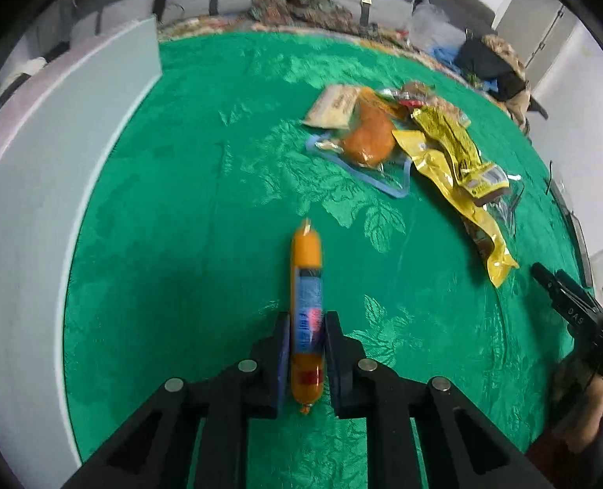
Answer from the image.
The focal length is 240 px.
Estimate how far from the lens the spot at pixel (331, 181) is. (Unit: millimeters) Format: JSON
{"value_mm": 175}
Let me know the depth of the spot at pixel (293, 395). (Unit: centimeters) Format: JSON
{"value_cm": 9.9}
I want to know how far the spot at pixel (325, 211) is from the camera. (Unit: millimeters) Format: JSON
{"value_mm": 162}
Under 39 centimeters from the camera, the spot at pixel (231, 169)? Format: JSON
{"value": true}
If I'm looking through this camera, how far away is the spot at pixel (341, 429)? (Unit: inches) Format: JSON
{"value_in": 4.1}
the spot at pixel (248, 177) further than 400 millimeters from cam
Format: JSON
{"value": false}
